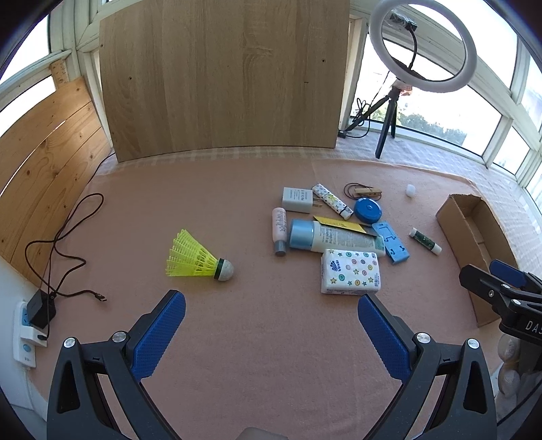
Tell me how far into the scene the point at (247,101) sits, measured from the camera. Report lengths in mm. 368
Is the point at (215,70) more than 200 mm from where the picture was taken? yes
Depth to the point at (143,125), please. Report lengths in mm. 367
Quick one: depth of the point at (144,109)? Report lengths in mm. 340
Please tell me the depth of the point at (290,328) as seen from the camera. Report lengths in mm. 223
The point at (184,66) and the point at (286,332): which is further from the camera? point at (184,66)
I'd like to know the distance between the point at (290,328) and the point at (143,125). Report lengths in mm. 496
